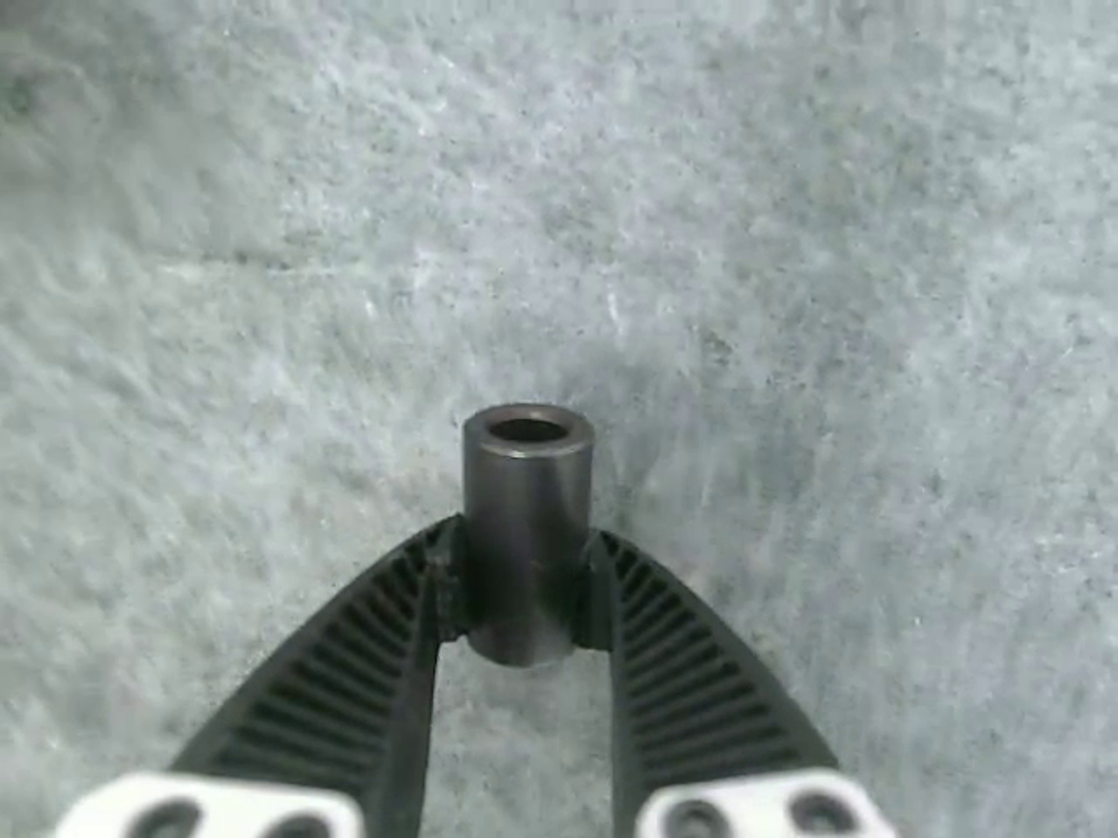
> i need the depth for the dark sleeve
11 centimeters.
> how long the dark sleeve in real life
4 centimeters.
> For my lab report, what is the width of the dark sleeve?
2 centimeters.
